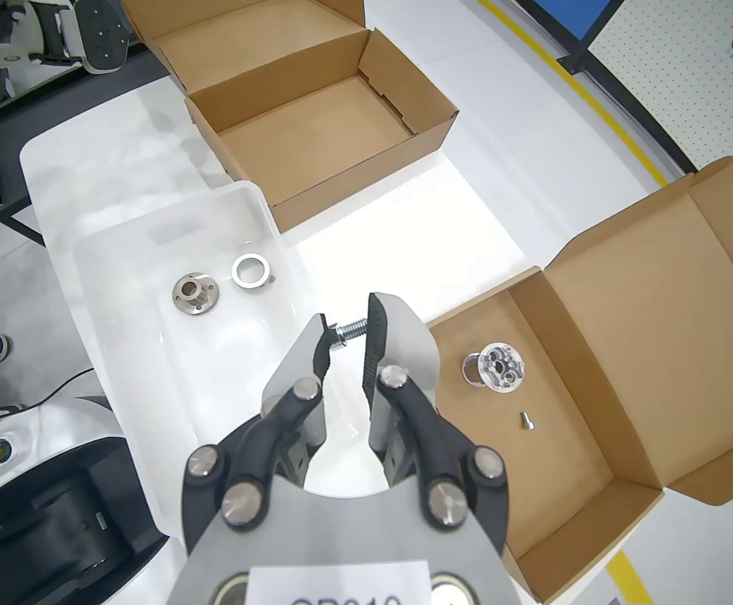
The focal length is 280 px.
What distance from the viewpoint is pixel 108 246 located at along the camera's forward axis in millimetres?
271

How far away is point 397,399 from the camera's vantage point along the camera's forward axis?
8.2 cm

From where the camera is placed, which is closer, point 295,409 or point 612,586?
point 295,409

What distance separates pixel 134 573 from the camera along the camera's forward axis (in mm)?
479

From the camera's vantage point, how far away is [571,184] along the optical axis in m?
1.261

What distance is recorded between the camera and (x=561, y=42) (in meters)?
1.496

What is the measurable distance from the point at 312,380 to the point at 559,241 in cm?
144.8

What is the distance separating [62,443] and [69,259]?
42.7 centimetres

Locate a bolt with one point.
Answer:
[353,327]

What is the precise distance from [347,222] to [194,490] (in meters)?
0.378

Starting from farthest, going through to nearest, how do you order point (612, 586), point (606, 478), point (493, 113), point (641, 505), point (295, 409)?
point (493, 113), point (612, 586), point (606, 478), point (641, 505), point (295, 409)

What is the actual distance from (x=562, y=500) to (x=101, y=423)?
2.817 feet

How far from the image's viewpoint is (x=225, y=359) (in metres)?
0.339

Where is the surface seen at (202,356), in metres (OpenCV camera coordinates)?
(-0.190, 0.064, 0.337)

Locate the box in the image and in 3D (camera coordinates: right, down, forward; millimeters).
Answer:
(574, 400), at (303, 133, 367)

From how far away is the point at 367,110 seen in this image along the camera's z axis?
1.504ft

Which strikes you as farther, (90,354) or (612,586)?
(612,586)

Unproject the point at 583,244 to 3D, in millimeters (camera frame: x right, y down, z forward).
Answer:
(278, -75, 319)

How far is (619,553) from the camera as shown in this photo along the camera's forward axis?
2.930ft
